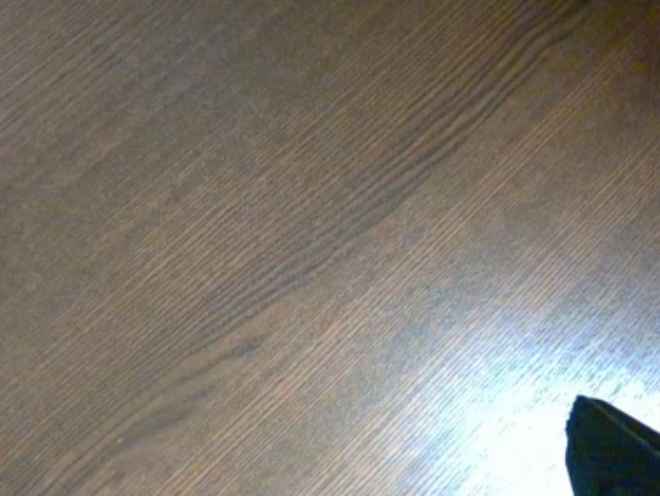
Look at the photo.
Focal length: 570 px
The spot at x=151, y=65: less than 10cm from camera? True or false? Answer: false
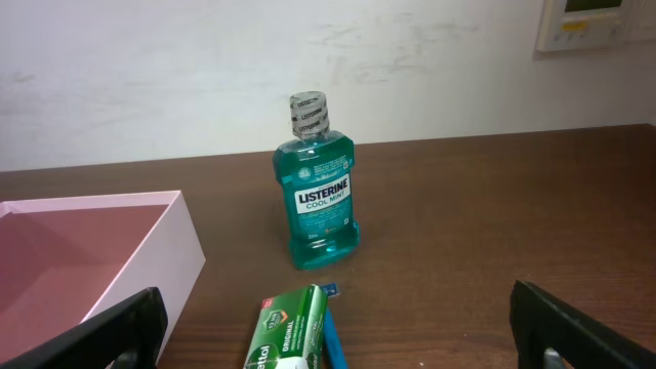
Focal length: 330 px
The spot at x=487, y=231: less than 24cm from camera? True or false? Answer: false
